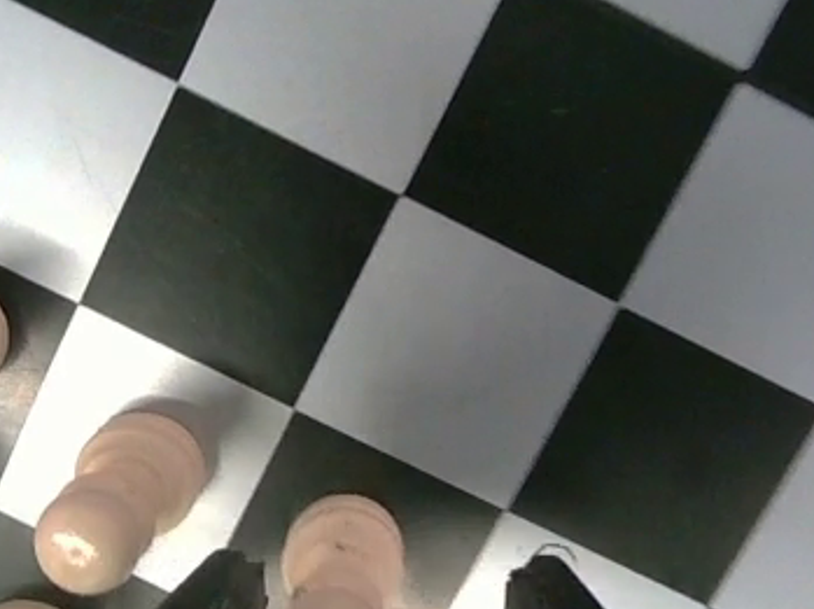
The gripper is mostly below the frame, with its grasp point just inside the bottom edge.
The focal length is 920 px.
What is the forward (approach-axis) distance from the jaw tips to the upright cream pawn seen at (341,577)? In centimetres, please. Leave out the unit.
0.9
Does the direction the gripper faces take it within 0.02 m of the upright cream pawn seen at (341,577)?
Yes
